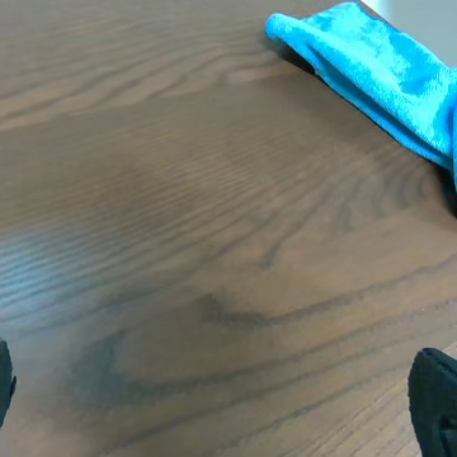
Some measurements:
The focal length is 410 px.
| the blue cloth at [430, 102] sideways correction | right 8 inches |
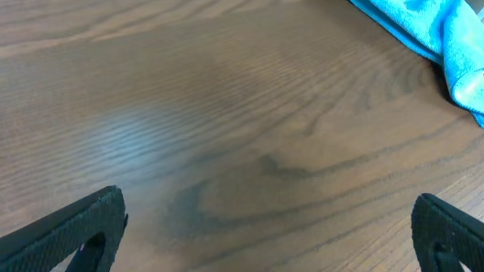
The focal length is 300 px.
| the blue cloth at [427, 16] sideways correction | right 8 inches |
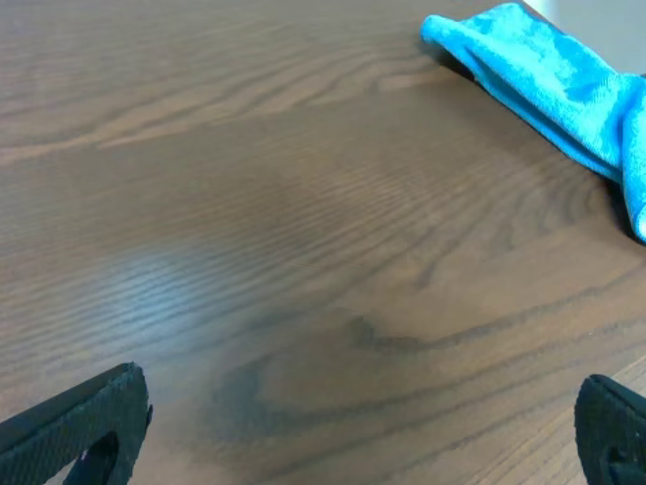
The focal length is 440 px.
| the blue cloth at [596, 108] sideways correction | right 8 inches |
